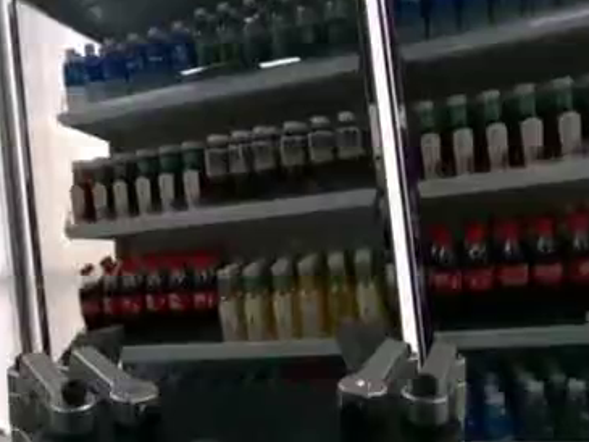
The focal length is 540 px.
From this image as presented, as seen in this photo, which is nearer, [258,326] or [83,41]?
[258,326]

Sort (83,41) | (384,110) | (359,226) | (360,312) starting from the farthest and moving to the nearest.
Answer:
(83,41), (359,226), (360,312), (384,110)

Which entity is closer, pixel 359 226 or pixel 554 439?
pixel 554 439

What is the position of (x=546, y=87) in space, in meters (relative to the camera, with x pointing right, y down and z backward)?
(0.573, -0.307, -1.318)

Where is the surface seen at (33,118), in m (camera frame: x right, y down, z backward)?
(-1.119, -0.441, -2.160)

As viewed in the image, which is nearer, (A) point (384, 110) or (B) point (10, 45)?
(A) point (384, 110)

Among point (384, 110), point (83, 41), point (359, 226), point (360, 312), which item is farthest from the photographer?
point (83, 41)

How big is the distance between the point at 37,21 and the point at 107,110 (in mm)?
986

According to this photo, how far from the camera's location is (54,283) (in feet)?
7.148

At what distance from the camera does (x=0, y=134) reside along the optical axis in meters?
2.204

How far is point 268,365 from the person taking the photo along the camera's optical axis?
62.06 inches

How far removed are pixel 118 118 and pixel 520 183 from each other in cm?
108.8

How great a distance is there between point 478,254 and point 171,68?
95.5 centimetres

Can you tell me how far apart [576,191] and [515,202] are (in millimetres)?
151

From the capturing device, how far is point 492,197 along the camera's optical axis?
154.9 cm

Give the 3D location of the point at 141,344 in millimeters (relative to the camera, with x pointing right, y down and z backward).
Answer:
(-423, 340, -1431)

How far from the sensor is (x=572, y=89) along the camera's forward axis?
51.27 inches

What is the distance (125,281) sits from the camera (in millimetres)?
1482

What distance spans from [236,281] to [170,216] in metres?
0.253

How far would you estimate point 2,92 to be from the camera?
220.8 cm

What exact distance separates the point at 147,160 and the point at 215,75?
310 mm

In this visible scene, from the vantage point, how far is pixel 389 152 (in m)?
1.212

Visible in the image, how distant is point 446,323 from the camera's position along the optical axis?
1303 millimetres
